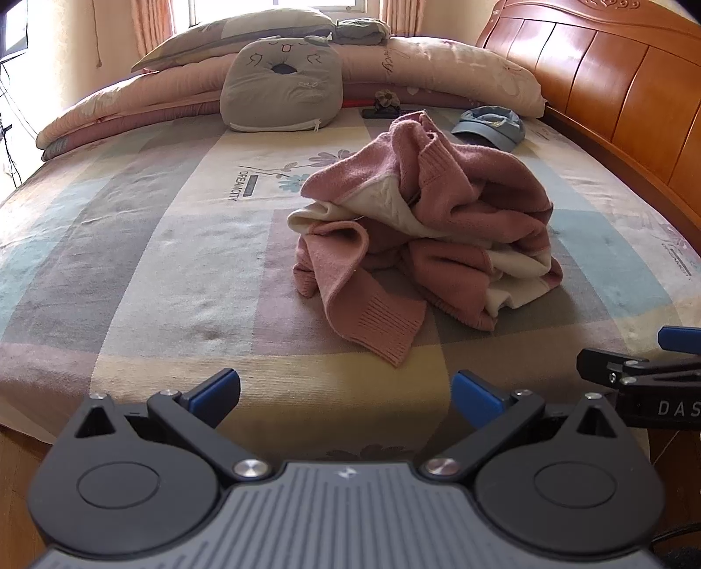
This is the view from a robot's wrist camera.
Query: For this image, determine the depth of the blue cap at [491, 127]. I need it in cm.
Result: 66.1cm
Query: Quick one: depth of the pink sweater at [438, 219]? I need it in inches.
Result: 9.9in
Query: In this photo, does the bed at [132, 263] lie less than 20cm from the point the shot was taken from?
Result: No
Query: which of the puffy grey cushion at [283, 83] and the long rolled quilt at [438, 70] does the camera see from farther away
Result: The long rolled quilt
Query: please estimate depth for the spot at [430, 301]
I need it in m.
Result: 0.314m
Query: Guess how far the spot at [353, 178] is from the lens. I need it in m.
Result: 0.285m
